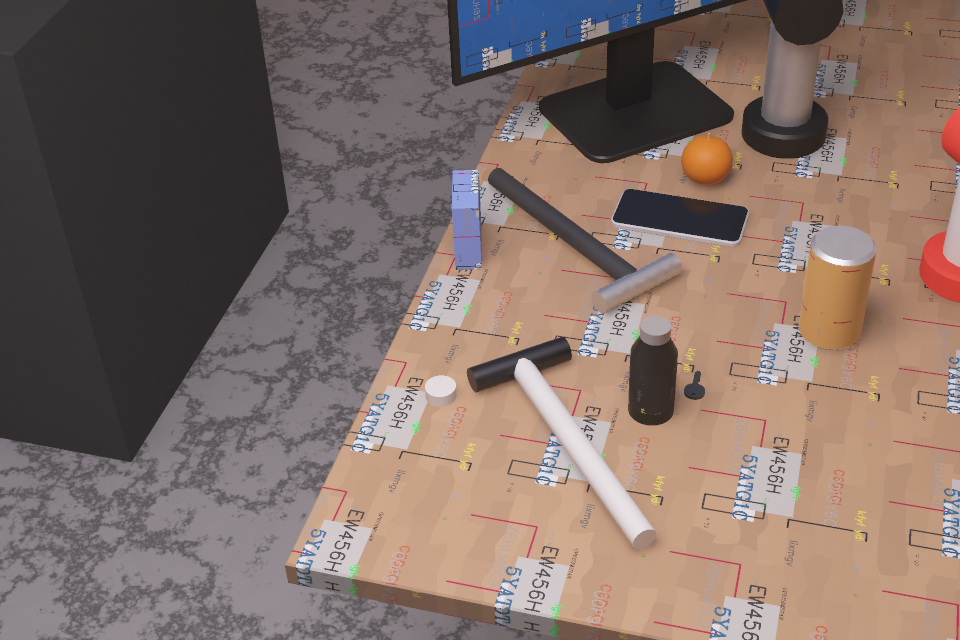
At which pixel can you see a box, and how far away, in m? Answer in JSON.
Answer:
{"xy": [466, 219], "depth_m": 1.570}

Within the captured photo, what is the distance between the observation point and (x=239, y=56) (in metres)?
2.86

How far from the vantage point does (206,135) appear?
276.6 cm

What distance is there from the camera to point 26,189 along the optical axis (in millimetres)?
2260

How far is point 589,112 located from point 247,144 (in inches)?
50.93

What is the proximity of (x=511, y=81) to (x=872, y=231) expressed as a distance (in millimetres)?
2115

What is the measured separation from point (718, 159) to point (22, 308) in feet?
4.41

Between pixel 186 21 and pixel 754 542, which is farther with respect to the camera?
pixel 186 21

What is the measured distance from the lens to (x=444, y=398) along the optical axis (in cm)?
144.0

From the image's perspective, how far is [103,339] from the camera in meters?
2.48

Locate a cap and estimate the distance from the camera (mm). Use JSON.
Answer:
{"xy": [440, 391], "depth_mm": 1444}

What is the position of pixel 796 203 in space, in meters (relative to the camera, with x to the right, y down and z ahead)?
(0.383, -0.141, 1.690)

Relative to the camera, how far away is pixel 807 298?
1468mm

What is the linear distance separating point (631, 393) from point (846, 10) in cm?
91.1

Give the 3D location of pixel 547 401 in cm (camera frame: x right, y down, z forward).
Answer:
(6.8, 8.2, 141.2)

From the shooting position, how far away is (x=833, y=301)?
1.44m

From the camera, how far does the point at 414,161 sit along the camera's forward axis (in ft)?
11.14

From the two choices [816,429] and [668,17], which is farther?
[668,17]

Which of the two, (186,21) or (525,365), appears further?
(186,21)
